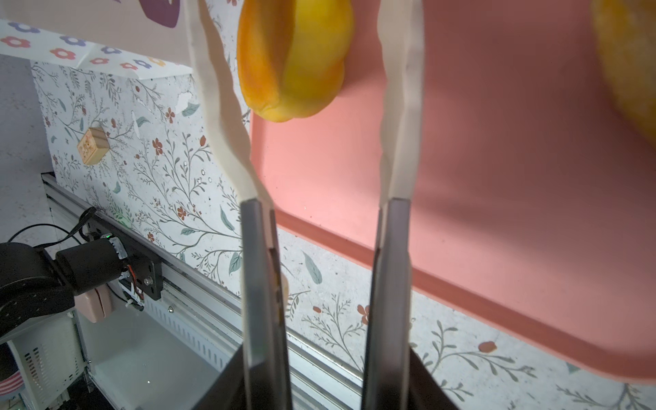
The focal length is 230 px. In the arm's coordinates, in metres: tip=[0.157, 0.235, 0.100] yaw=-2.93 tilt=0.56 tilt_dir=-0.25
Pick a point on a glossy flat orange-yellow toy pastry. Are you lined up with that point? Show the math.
Glossy flat orange-yellow toy pastry: pixel (295, 60)
Going straight down, the gripper lands at: (379, 250)
Gap right in the image ≈ -0.027 m
Gap up in the image ≈ 0.104 m
Image right, in the arm's axes = (cos(yaw), sin(yaw)) = (cos(-2.93), sin(-2.93)) = (-0.978, -0.210)
Image up, in the arm's axes = (-sin(yaw), cos(yaw)) = (0.210, -0.978)
Move = gap right × image right + gap up × image up = -0.027 × (-0.978, -0.210) + 0.104 × (0.210, -0.978) = (0.048, -0.096) m
New position = tip + move = (0.157, 0.235) + (0.048, -0.096) = (0.205, 0.139) m
Length of the move = √(0.048² + (-0.096)²) = 0.107 m
Lined up (within 0.02 m)? 0.107 ≥ 0.02, so no
